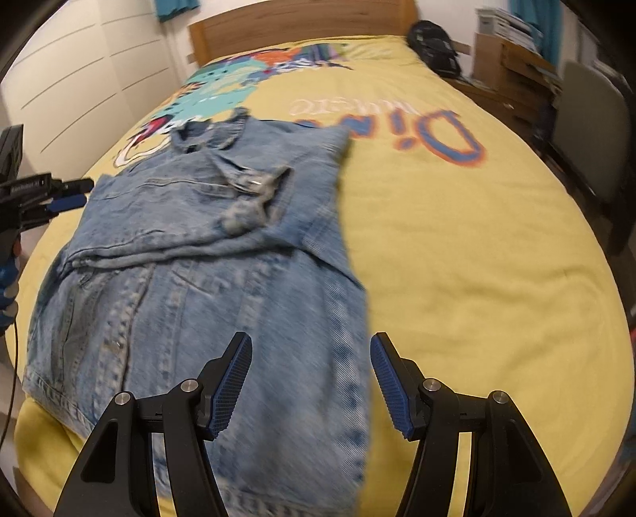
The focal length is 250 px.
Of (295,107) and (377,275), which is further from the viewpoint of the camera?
(295,107)

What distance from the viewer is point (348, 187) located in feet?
0.817

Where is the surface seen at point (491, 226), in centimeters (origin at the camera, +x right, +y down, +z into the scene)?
(18.3, -4.7, 20.1)

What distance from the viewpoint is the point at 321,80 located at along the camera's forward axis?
0.578 meters

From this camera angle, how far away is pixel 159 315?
0.602ft

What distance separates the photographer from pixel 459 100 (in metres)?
0.472

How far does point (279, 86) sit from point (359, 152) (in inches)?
20.09

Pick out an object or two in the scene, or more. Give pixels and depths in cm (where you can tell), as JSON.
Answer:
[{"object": "wooden headboard", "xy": [301, 28]}, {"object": "yellow dinosaur bedspread", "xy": [477, 254], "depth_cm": 18.6}, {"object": "chair", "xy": [588, 131]}]

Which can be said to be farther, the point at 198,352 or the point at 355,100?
the point at 355,100

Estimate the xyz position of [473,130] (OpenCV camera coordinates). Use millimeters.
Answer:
(304, -268, 335)

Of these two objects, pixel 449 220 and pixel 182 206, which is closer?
pixel 449 220

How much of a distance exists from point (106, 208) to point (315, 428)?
437mm

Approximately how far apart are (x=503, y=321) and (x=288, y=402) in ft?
0.578

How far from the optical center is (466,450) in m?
0.112

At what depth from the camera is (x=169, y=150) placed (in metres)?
0.371

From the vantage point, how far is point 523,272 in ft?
0.556

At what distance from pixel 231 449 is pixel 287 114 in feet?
1.666

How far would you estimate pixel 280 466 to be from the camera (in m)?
0.120
